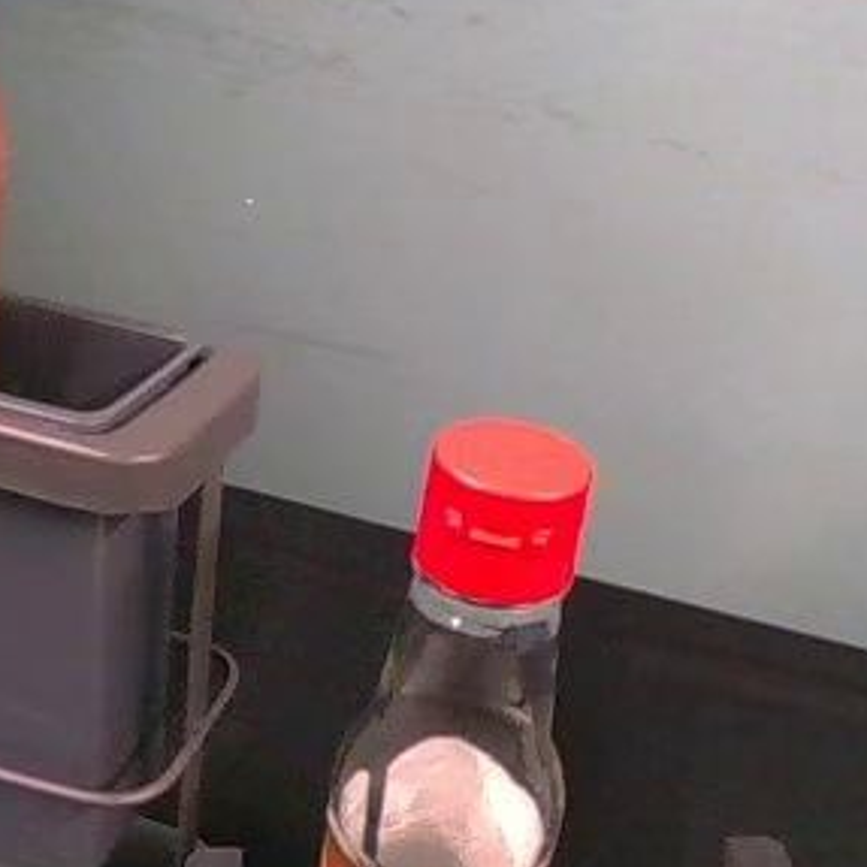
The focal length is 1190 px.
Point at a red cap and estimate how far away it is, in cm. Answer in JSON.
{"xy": [509, 487], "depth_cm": 19.7}
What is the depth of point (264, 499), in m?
0.529
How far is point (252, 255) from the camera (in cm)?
81.4
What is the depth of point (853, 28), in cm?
66.4
